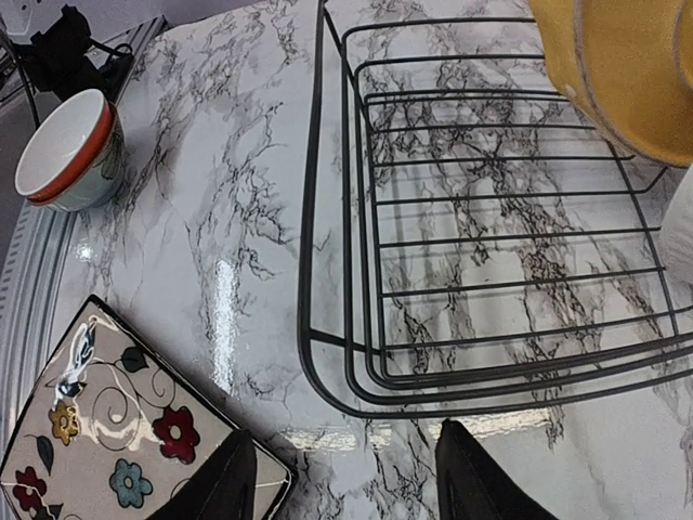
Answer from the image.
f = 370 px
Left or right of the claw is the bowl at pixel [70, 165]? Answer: left
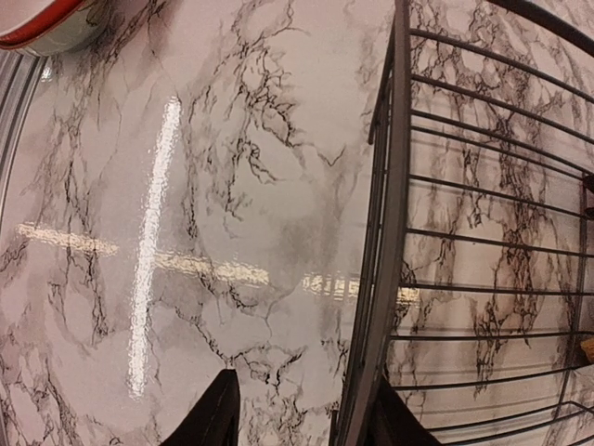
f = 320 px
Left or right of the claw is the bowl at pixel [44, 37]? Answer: left
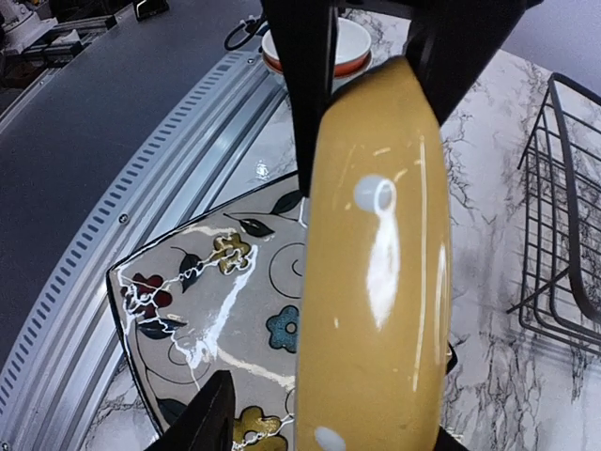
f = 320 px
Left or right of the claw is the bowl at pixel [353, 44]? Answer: right
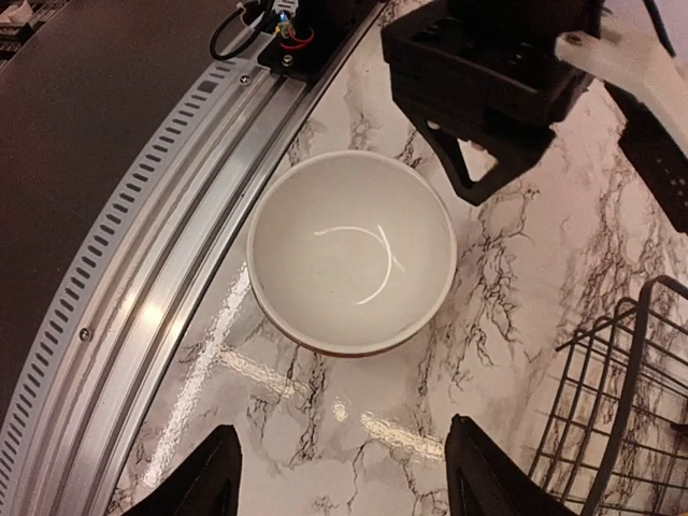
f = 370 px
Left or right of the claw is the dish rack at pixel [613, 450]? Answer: right
